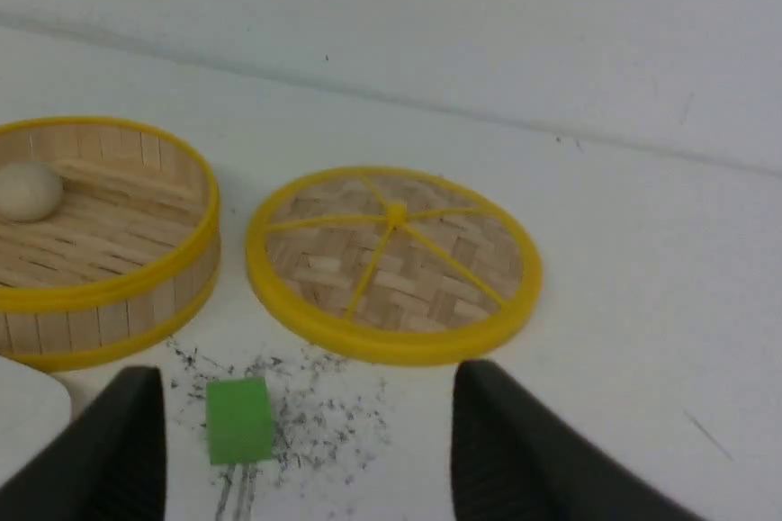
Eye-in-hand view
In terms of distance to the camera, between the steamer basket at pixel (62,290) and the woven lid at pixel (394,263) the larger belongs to the woven lid.
